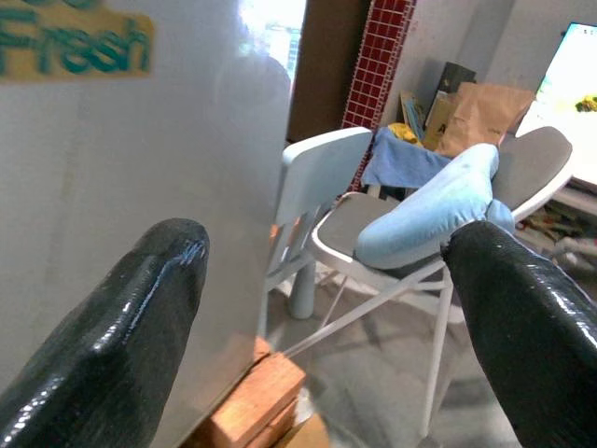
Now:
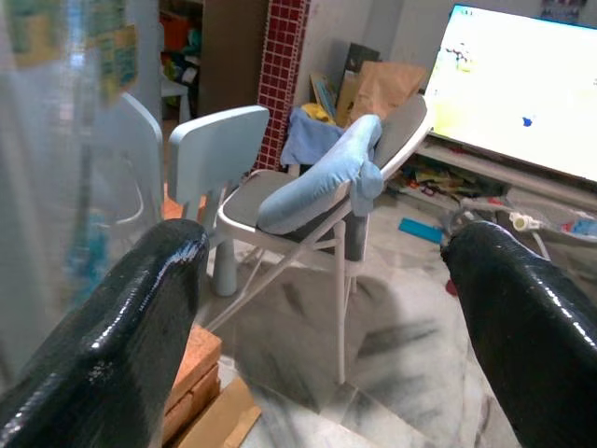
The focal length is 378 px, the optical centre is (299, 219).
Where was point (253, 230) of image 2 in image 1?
[349, 259]
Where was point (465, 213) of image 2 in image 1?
[566, 254]
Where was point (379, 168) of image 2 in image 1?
[510, 209]
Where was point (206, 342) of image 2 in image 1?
[289, 374]
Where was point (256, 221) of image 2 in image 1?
[354, 251]
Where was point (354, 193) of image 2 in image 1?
hidden
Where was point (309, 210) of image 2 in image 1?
[420, 248]
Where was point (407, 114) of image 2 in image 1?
[535, 147]
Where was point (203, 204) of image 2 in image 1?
[296, 227]
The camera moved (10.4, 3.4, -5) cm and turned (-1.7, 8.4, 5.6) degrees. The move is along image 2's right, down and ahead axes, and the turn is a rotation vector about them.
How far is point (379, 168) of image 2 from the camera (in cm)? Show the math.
In image 1: (510, 209)
Lens distortion: small
Corrected for the turn = (510, 209) rotated by (1.7, -8.4, -5.6) degrees = (440, 182)
Parallax in x = 440 − 379 = 61 px
Pixels from centre = 440 − 299 = 141 px
Depth = (focal length × move right − pixels from centre × move ahead) ÷ parallax = (378 × 10.4 − 141 × (-5)) ÷ 61 = (3931.2 − (-705)) ÷ 61 = 4636.2 ÷ 61 = 76.0 cm
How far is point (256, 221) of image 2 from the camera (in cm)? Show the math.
In image 1: (354, 251)
Lens distortion: small
Corrected for the turn = (354, 251) rotated by (1.7, -8.4, -5.6) degrees = (301, 237)
Parallax in x = 301 − 256 = 45 px
Pixels from centre = 301 − 299 = 2 px
Depth = (focal length × move right − pixels from centre × move ahead) ÷ parallax = (378 × 10.4 − 2 × (-5)) ÷ 45 = (3931.2 − (-10)) ÷ 45 = 3941.2 ÷ 45 = 87.6 cm
